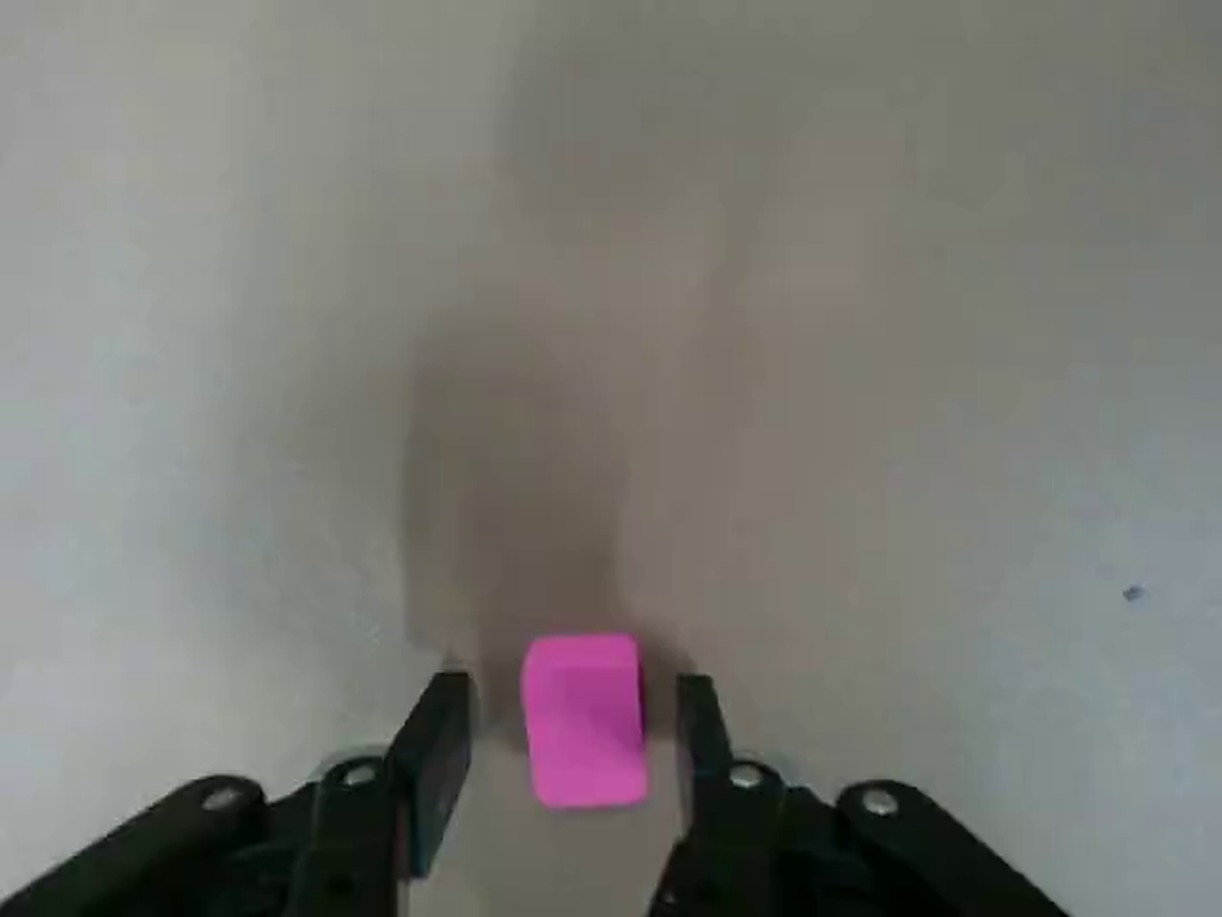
Operator: The pink square at 579,679 width? A rough figure will do.
Robot: 2 cm
Operator: Sanity check: how long is the pink square at 579,679 really? A rough figure will do.
Robot: 3 cm
